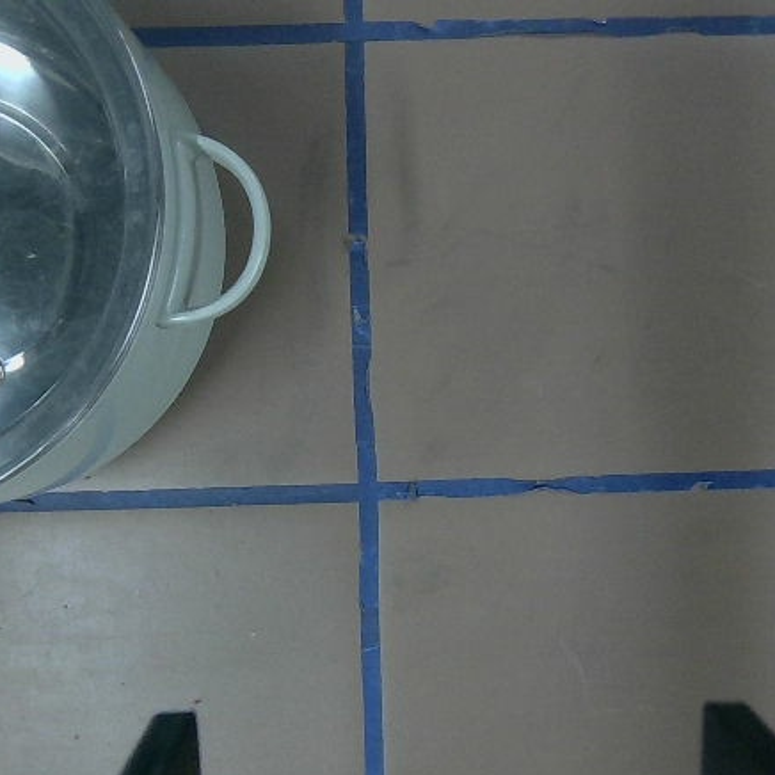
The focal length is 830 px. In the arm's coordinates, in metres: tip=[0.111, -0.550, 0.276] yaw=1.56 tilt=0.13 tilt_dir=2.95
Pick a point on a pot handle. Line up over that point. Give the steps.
Pot handle: at (224, 159)
Going straight down, the gripper lands at: (397, 543)
Gap right in the image ≈ -0.064 m
Gap up in the image ≈ 0.160 m
Image right, in the arm's axes = (cos(yaw), sin(yaw)) = (cos(1.56), sin(1.56)) = (0.011, 1.000)
Image up, in the arm's axes = (-sin(yaw), cos(yaw)) = (-1.000, 0.011)
Move = gap right × image right + gap up × image up = -0.064 × (0.011, 1.000) + 0.160 × (-1.000, 0.011) = (-0.161, -0.062) m
New position = tip + move = (0.111, -0.550) + (-0.161, -0.062) = (-0.050, -0.612) m
Length of the move = √((-0.161)² + (-0.062)²) = 0.173 m
Lined up before the move (within 0.02 m)? 0.173 ≥ 0.02, so no
